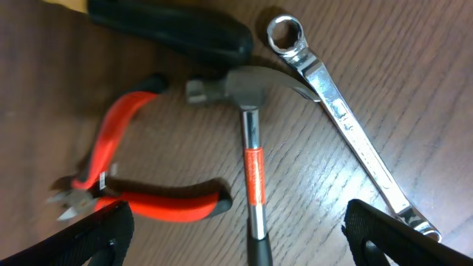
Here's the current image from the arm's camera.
Is the hammer at pixel (239, 89) left or right of the gripper, and by how much?
Right by 2 millimetres.
Is the hammer at pixel (239, 89) still farther away than 27 millimetres along the line the tool tip is pointing? Yes or no?
Yes.
Which side of the fingers is the fat black tool handle at pixel (199, 32) on, and how far over?
Left by 16 millimetres.
For the fat black tool handle at pixel (199, 32), give the up-or-down offset from the gripper's boresight in the wrist image.
Up by 67 millimetres.
How much approach distance remains between the fingertips and the fat black tool handle at pixel (199, 32)?
45 millimetres.
